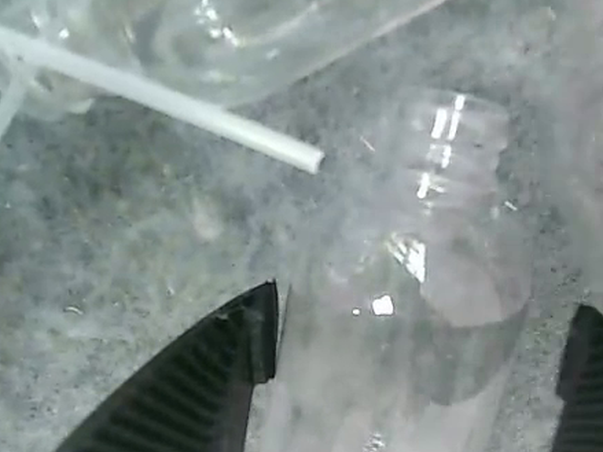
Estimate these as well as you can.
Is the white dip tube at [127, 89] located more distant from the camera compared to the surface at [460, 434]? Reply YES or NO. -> NO
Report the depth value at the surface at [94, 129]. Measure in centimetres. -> 12.3 centimetres
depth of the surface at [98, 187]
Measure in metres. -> 0.128 metres
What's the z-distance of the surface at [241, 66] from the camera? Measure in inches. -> 4.7 inches
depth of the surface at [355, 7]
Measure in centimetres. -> 11.8 centimetres
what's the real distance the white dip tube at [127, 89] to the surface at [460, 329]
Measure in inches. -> 3.5 inches
